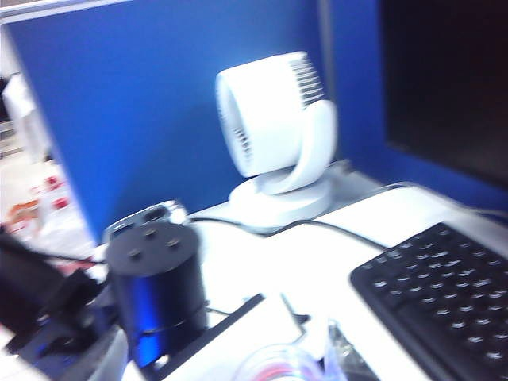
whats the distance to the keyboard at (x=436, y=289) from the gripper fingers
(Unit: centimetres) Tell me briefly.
Looks like 35.8 centimetres.
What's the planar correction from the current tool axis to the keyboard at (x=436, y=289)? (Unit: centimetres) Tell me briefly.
Shift 19.4 centimetres right and 21.0 centimetres down.
